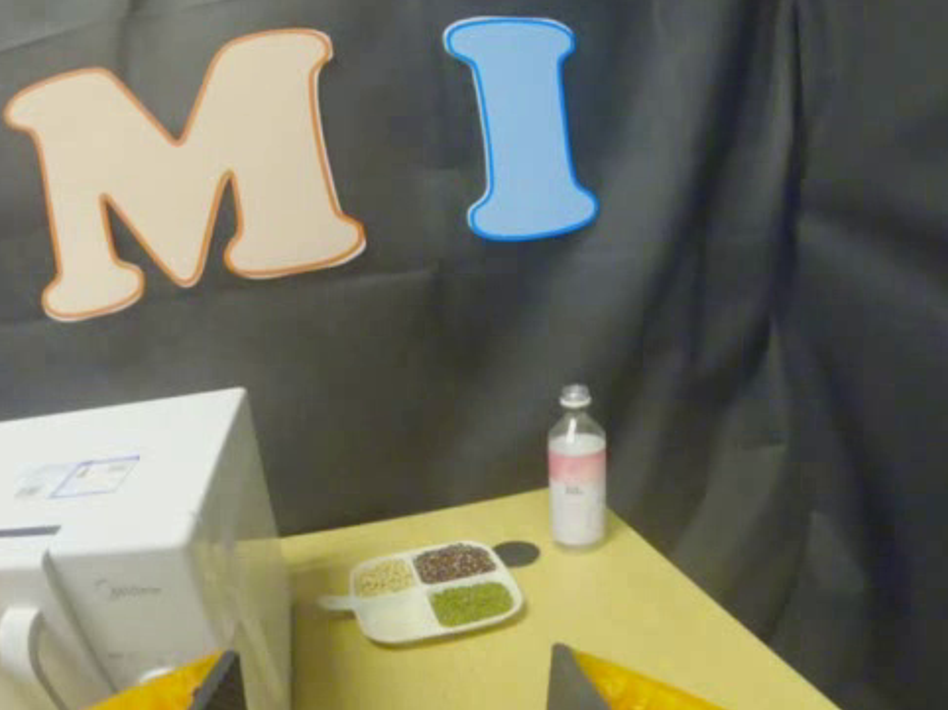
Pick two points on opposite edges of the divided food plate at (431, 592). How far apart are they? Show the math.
Actual size: about 16.9 cm
Edge pixels: (340, 609), (512, 577)
Apparent size = sqrt((512 - 340)^2 + (609 - 577)^2) = 175 px
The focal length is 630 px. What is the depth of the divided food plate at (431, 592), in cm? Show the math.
Distance = focal length * actual size / apparent size = 630 * 16.9 / 175 = 60.8 cm
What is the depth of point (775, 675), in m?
0.386
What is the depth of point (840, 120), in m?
0.598
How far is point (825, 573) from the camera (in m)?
0.782
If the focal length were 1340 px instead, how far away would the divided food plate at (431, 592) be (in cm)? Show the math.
Distance = focal length * actual size / apparent size = 1340 * 16.9 / 175 = 129.4 cm
